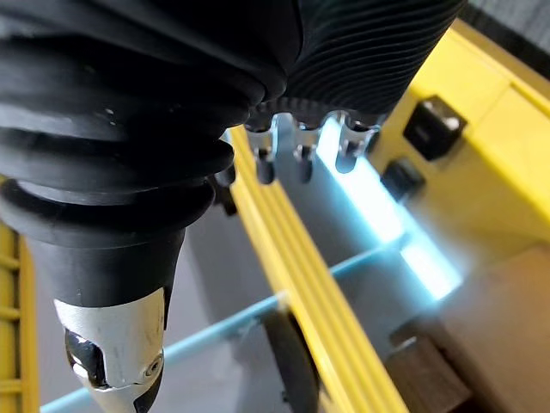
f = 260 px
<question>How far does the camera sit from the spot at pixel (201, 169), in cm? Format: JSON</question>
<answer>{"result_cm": 6.1}</answer>
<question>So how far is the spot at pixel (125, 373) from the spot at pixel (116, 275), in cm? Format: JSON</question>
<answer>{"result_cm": 4.0}</answer>
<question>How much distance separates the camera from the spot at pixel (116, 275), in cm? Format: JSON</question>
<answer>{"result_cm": 6.2}</answer>
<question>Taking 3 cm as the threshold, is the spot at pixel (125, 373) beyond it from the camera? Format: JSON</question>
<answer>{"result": true}</answer>
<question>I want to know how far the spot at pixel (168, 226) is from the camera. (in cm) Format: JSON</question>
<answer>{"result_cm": 6.0}</answer>
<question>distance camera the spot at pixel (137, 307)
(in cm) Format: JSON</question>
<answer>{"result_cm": 7.1}</answer>
